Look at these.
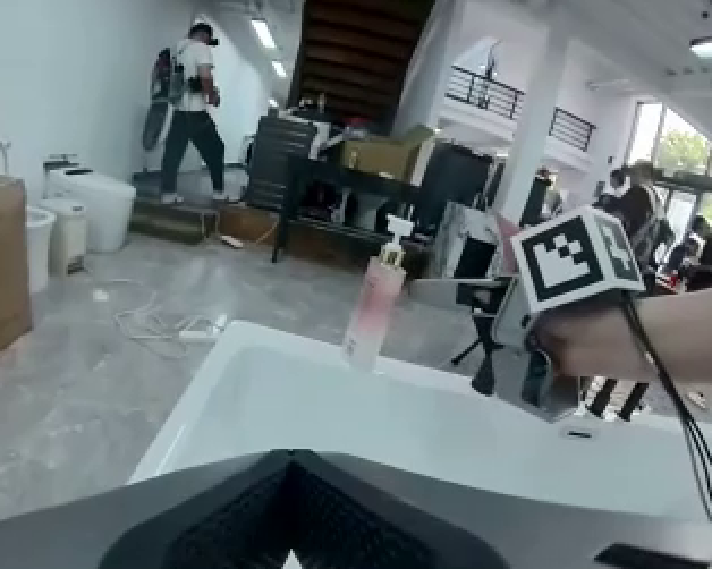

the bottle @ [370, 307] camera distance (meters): 0.57
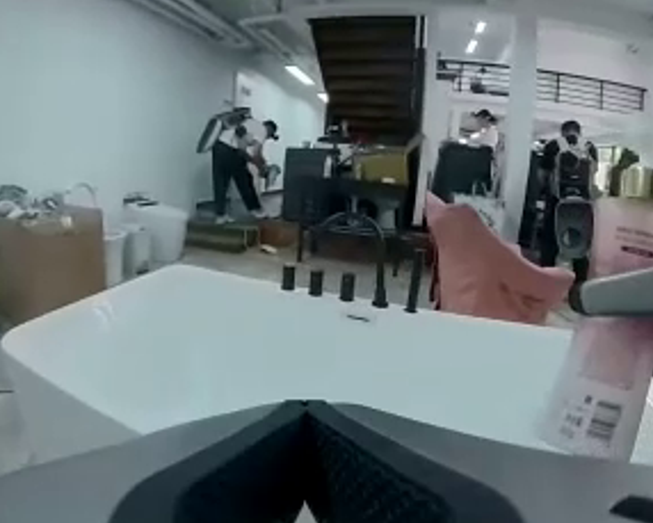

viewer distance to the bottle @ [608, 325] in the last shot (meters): 0.21
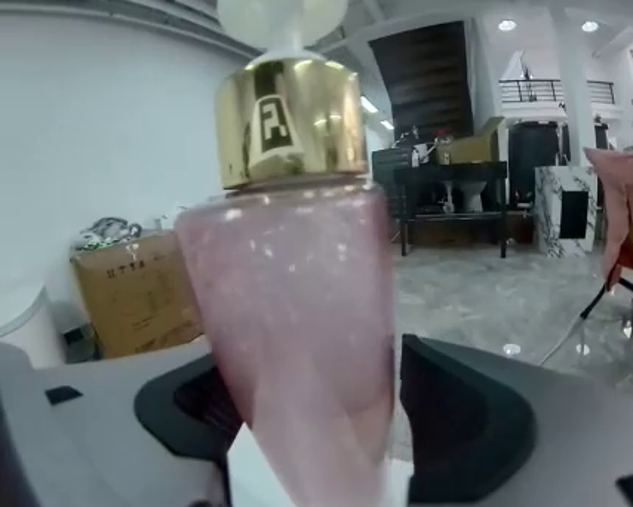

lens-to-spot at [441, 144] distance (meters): 2.07
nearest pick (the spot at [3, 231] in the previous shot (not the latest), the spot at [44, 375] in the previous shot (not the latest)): spot at [44, 375] in the previous shot (not the latest)
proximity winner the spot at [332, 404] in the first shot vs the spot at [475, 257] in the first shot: spot at [332, 404] in the first shot
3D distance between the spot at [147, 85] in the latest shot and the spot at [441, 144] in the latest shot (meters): 3.00
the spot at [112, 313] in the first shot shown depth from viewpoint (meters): 1.39
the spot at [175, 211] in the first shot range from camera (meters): 2.59
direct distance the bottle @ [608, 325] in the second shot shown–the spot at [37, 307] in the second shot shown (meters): 2.28
